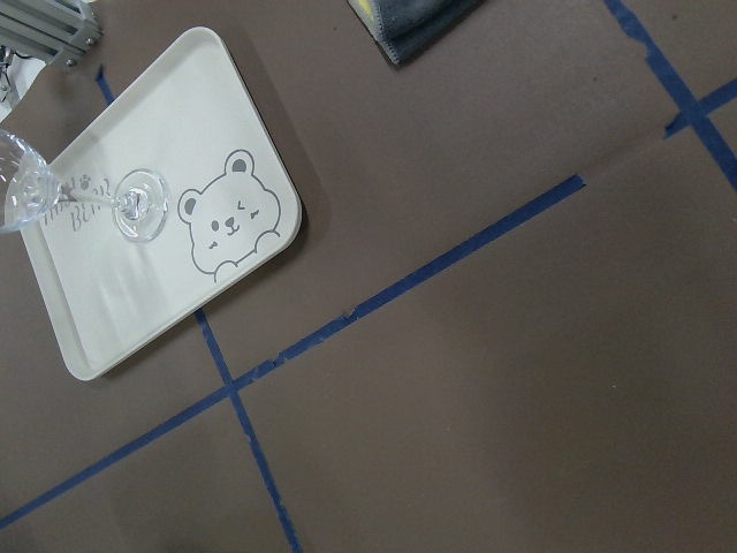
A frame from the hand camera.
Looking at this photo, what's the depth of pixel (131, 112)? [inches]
Its depth is about 20.3 in.
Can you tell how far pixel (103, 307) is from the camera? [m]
About 0.526 m from the camera.
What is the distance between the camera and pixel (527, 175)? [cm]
It's about 35.8 cm away.
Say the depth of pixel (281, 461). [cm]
About 43.5 cm.
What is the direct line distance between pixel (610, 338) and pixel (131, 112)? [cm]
About 46.6 cm.
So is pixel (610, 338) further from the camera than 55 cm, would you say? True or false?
false
